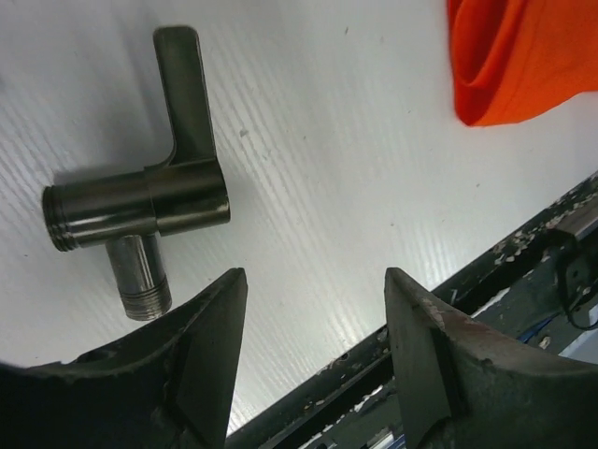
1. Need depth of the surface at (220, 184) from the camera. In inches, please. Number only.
6.3
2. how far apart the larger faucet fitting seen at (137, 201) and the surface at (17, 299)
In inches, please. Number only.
2.7
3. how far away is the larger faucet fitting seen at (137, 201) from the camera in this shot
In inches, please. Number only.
6.0
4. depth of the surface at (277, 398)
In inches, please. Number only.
9.5
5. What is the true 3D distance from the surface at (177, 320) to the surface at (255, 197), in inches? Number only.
4.2
